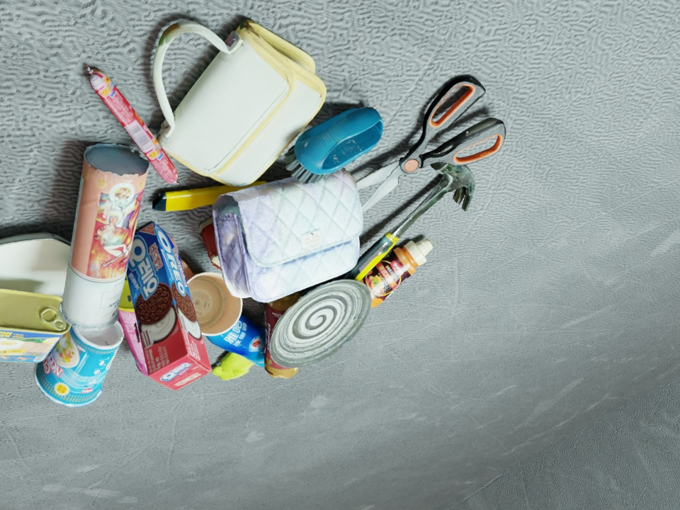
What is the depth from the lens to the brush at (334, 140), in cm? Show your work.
Opposite edges: (286, 168), (382, 120)
Physical span across the line of sight: about 11.9 cm
Span in the image = sqrt((382 - 286)^2 + (168 - 120)^2) = 107 px
Focal length: about 650 px
Distance = focal length * physical span / span in the image = 650 * 11.9 / 107 = 72.3 cm
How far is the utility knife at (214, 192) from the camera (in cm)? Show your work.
Opposite edges: (157, 193), (266, 182)
Physical span across the line of sight: about 13.6 cm
Span in the image = sqrt((266 - 157)^2 + (193 - 182)^2) = 110 px
Distance = focal length * physical span / span in the image = 650 * 13.6 / 110 = 80.4 cm
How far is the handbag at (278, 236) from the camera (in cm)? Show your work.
Opposite edges: (218, 254), (363, 218)
Physical span across the line of sight: about 18.1 cm
Span in the image = sqrt((363 - 218)^2 + (254 - 218)^2) = 149 px
Distance = focal length * physical span / span in the image = 650 * 18.1 / 149 = 79.0 cm
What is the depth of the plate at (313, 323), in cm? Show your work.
Opposite edges: (274, 361), (364, 284)
Physical span across the line of sight: about 17.9 cm
Span in the image = sqrt((364 - 274)^2 + (361 - 284)^2) = 118 px
Distance = focal length * physical span / span in the image = 650 * 17.9 / 118 = 98.6 cm
